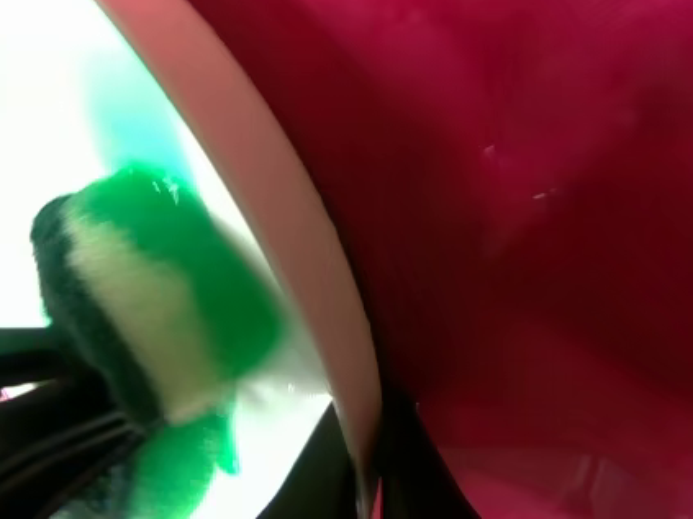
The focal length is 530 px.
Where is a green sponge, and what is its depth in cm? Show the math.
Pixel: (149, 324)
Opposite edges: (78, 350), (222, 231)
Size in pixels = √((222 - 78)² + (350 - 231)²) = 187 px
Real size ≈ 3.1 cm
Distance from the camera = focal length · real size / size in pixels = 530 · 3.1 / 187 = 8.8 cm
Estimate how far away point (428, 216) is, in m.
0.077
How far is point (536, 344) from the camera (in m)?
0.076
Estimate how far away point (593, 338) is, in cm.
7.0
